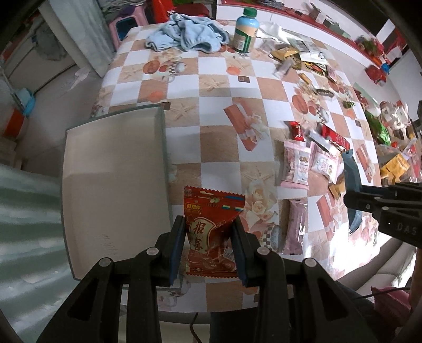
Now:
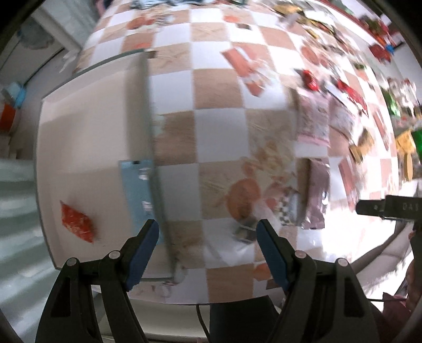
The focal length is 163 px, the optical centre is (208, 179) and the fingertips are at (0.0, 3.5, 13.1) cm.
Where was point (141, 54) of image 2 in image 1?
[158, 108]
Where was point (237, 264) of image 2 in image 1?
[230, 280]
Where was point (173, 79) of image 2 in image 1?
[183, 133]
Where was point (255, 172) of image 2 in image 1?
[245, 212]
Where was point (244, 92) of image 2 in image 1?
[240, 147]
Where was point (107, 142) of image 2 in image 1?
[129, 182]
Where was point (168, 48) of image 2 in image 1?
[180, 101]
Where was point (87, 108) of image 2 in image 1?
[109, 148]
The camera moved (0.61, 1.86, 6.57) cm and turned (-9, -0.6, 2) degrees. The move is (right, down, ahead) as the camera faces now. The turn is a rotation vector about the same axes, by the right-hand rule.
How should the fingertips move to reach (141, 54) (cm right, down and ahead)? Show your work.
Same point in image 1: (158, 108)
Lens distortion: too large to triangulate
Estimated depth ≈ 15.9 cm
Right of the camera ≈ -9.1 cm
Down from the camera ≈ -17.2 cm
Offset = (right, down, depth) - fingertips = (-9.1, -17.2, 15.9) - (0.0, 3.5, 13.1) = (-9.1, -20.7, 2.8) cm
Would the fingertips close on that exact spot? no
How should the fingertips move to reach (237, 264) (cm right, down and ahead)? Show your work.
Same point in image 1: (230, 280)
Lens distortion: too large to triangulate
Estimated depth ≈ 18.7 cm
Right of the camera ≈ 3.8 cm
Down from the camera ≈ 10.9 cm
Offset = (right, down, depth) - fingertips = (3.8, 10.9, 18.7) - (0.0, 3.5, 13.1) = (3.8, 7.4, 5.6) cm
Would the fingertips close on that exact spot? no
